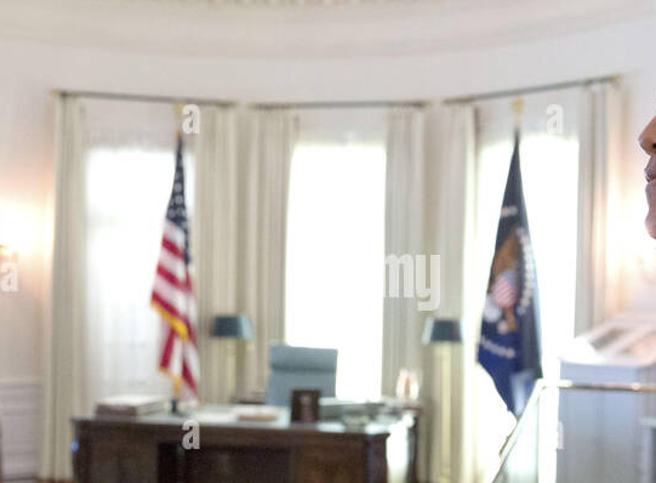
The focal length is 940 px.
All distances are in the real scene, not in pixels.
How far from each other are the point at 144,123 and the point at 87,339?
2.21 m

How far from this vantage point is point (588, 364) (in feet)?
22.2

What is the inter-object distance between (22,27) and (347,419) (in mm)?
5316

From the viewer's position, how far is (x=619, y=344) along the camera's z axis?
23.1ft

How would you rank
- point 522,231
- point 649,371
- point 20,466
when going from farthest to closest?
point 20,466, point 522,231, point 649,371

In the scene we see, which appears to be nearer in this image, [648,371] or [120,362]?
[648,371]

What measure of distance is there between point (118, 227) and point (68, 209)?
1.63 feet

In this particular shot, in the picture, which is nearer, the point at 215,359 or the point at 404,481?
the point at 404,481

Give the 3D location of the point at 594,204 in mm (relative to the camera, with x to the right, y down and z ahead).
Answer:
(2281, -308, 7982)

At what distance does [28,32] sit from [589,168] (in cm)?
552

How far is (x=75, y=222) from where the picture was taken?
365 inches

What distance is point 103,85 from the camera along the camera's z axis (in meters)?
9.69

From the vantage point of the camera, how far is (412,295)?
9.00m

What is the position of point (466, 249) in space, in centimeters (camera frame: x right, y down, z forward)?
(131, 8, 881)

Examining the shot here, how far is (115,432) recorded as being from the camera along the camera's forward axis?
663cm

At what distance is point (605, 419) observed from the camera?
523 cm

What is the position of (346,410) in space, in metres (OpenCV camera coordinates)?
(0.14, 1.26, 6.90)

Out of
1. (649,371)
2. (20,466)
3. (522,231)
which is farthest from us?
(20,466)

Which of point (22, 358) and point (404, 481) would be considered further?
point (22, 358)

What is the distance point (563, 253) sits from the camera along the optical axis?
8.28 metres

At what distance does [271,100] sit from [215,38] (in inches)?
33.0

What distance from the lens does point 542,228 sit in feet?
27.7

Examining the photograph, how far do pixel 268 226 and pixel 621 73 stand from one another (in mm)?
3630
